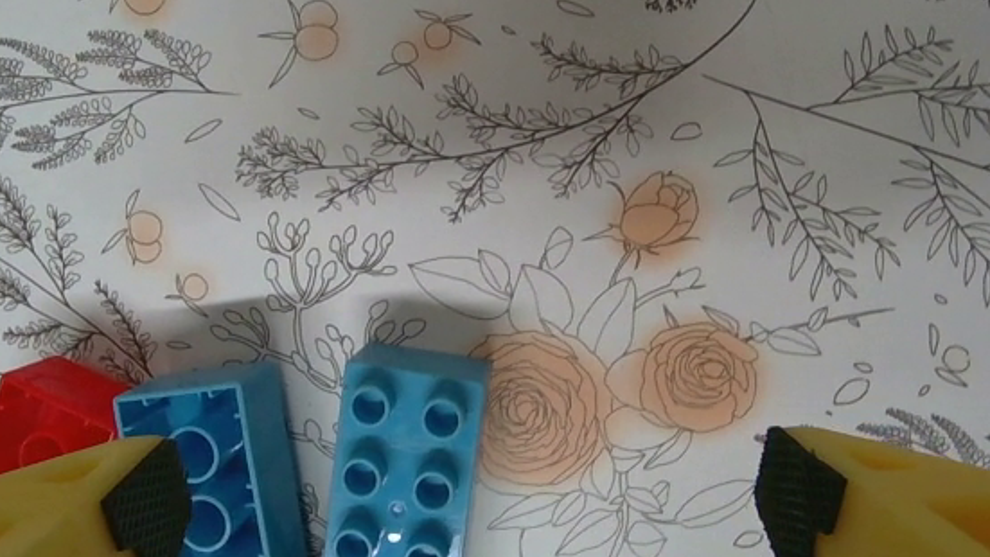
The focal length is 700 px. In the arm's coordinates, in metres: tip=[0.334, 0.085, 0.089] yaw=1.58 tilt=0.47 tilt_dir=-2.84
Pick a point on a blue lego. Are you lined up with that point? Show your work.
Blue lego: pixel (412, 403)
Where the gripper would land: (514, 346)
Error right in the image ≈ -0.021 m
Error up in the image ≈ -0.009 m
Image right, in the arm's axes = (cos(yaw), sin(yaw)) = (cos(1.58), sin(1.58)) = (-0.009, 1.000)
Image up, in the arm's axes = (-sin(yaw), cos(yaw)) = (-1.000, -0.009)
Move = error right × image right + error up × image up = -0.021 × (-0.009, 1.000) + (-0.009) × (-1.000, -0.009) = (0.009, -0.021) m
Goal = tip + move = (0.334, 0.085) + (0.009, -0.021) = (0.343, 0.064) m
Distance to move = √(0.009² + (-0.021)²) = 0.023 m
Lined up (within 0.02 m)? 0.023 ≥ 0.02, so no
